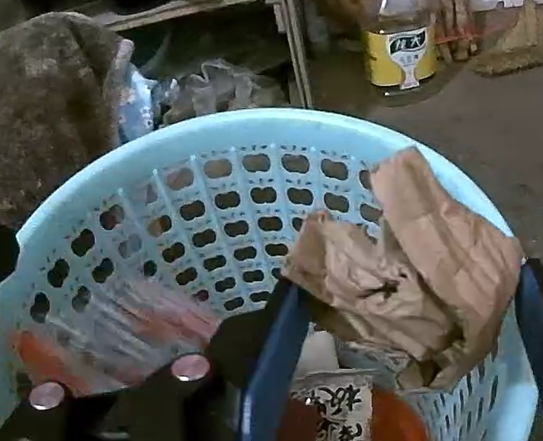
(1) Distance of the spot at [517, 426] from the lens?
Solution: 14.2 cm.
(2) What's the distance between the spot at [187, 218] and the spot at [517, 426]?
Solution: 22.5 cm.
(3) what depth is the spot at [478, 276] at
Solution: 10.5 cm.
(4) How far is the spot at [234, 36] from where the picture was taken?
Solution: 102.8 cm.
